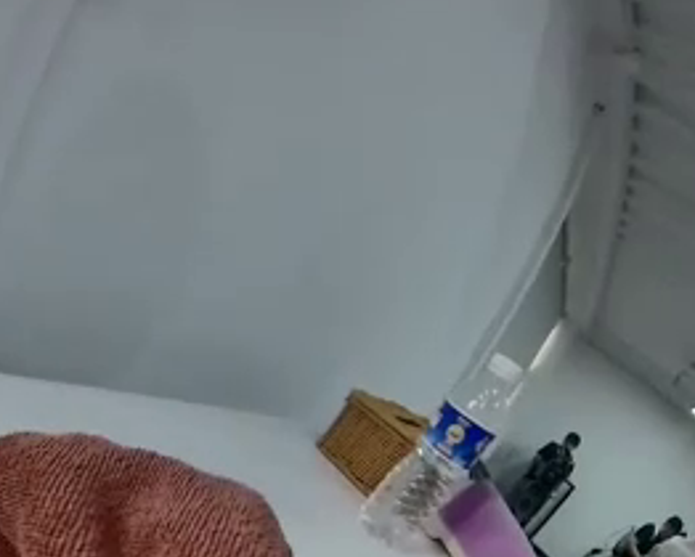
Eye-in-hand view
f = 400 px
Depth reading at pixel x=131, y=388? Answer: In this image, the depth of pixel x=131, y=388 is roughly 48.8 centimetres.
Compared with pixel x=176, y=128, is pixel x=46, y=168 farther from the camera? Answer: No.
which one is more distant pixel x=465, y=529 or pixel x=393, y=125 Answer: Looking at pixel x=465, y=529 and pixel x=393, y=125, the one further back is pixel x=393, y=125.
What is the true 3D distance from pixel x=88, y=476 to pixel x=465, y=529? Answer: The 3D distance between pixel x=88, y=476 and pixel x=465, y=529 comes to 50.1 centimetres.
